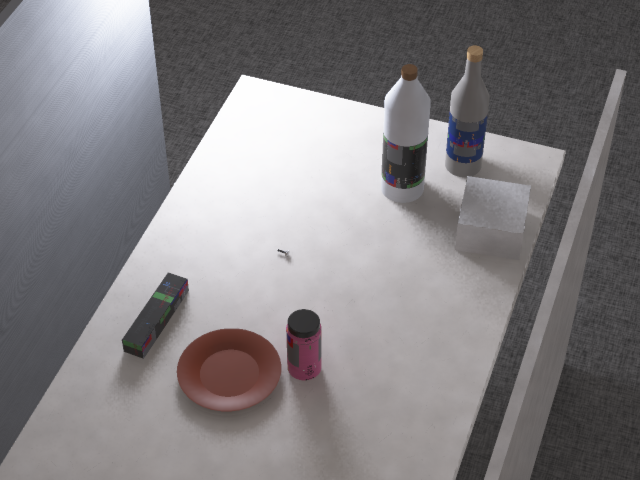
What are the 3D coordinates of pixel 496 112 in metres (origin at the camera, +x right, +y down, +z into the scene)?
(0.522, -0.377, 3.943)

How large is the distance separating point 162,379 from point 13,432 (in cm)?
58.3

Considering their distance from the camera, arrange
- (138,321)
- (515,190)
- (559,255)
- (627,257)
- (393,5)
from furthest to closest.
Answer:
(393,5), (627,257), (515,190), (138,321), (559,255)

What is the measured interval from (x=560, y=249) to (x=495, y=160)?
522 millimetres

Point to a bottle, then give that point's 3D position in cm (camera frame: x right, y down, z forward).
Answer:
[405, 138], at (16.4, -19.5, 256.6)

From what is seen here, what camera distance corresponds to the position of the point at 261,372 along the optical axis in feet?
7.850

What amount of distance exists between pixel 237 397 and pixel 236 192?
1.708 ft

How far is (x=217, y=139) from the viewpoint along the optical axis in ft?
9.265

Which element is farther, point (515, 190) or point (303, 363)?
point (515, 190)

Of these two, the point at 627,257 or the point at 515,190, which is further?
the point at 627,257

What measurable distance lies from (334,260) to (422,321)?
8.81 inches

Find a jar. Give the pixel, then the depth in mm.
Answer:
[304, 344], 2306 mm

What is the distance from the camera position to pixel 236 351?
2428 mm

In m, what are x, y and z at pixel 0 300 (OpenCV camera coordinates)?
(-0.624, 0.118, 2.604)

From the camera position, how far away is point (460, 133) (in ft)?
8.731

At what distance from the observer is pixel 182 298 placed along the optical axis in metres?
2.513

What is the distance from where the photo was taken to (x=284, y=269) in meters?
2.571

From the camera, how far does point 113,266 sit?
3.117m

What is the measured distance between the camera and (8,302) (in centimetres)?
264.0
